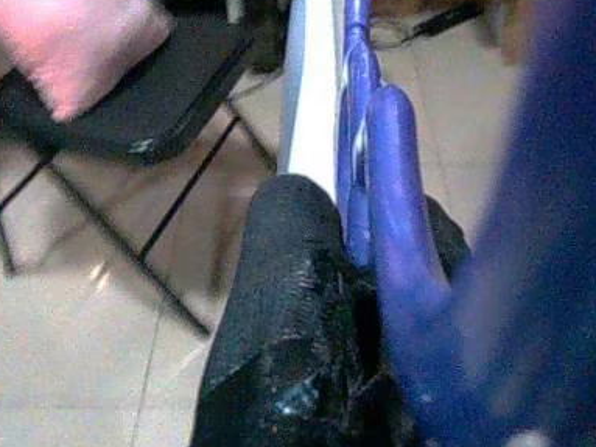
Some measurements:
the point at 326,368 camera distance (inches): 2.7
camera depth of the point at 269,340 (inches): 2.6
the point at 271,215 depth value (inches): 3.2
camera range to the point at 105,379 (inches): 39.2
